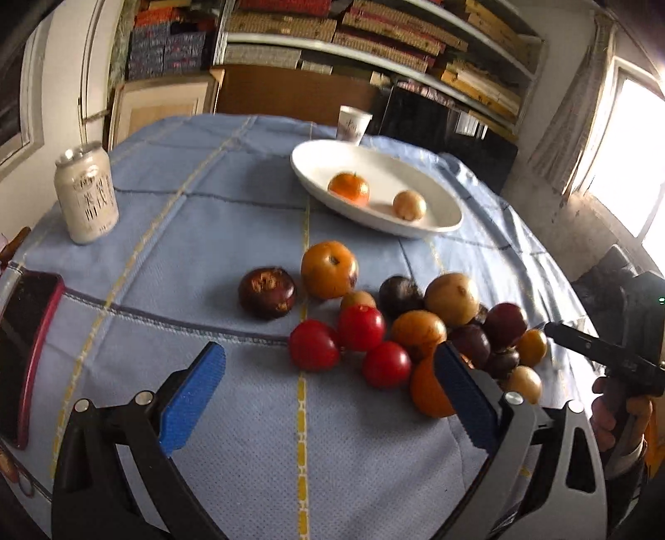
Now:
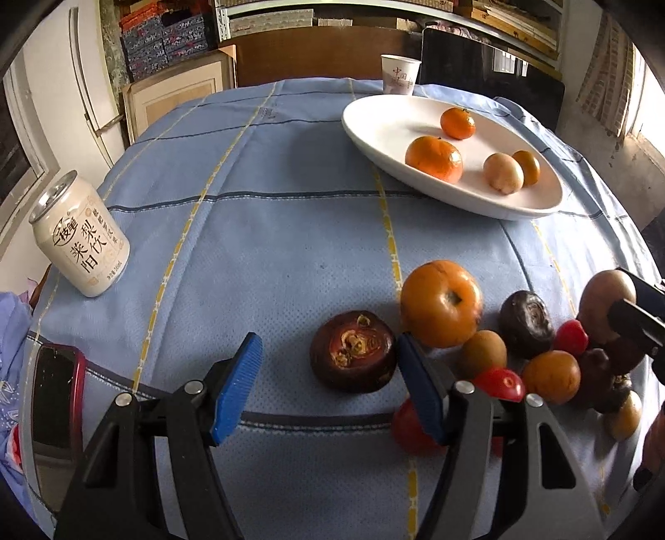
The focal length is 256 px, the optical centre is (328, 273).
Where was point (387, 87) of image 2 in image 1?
[338, 135]
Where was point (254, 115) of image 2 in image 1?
[226, 141]
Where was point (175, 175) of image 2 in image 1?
[159, 173]
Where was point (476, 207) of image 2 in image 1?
[372, 222]
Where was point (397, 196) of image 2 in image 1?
[319, 213]
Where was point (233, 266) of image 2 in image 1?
[196, 238]
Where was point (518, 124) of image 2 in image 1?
[450, 176]
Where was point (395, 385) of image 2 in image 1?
[293, 319]
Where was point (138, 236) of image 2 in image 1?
[124, 210]
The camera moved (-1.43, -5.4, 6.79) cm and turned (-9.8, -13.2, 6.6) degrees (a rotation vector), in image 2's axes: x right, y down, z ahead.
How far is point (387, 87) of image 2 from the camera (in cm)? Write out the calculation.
In image 1: (338, 135)
Lens distortion: too large to triangulate
Depth by eye ≈ 36.1 cm
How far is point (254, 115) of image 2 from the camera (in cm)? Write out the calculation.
In image 1: (226, 141)
Lens distortion: too large to triangulate
Depth by eye ≈ 32.0 cm
